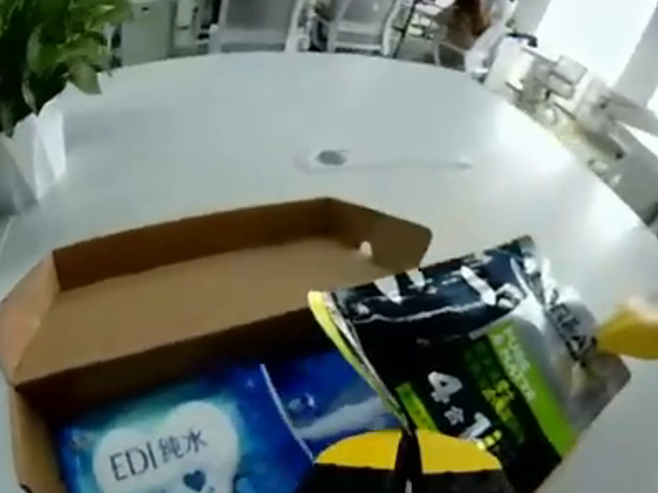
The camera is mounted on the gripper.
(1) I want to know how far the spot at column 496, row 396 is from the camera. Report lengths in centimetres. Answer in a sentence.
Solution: Measured from the camera, the spot at column 496, row 396 is 12.4 cm away.
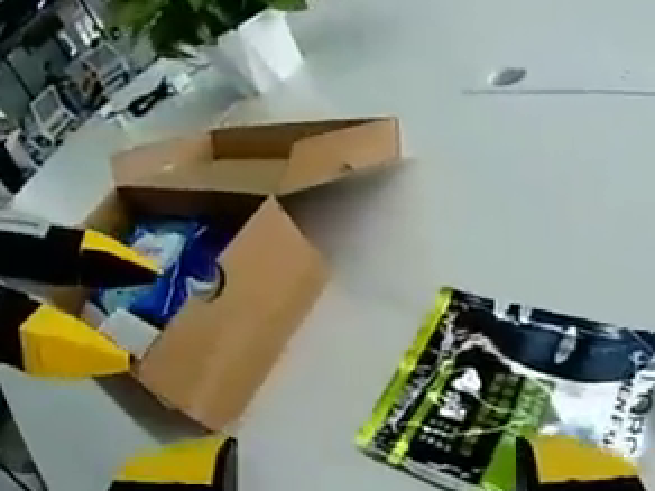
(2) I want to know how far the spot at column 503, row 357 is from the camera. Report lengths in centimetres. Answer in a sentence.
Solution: Measured from the camera, the spot at column 503, row 357 is 25.4 cm away.
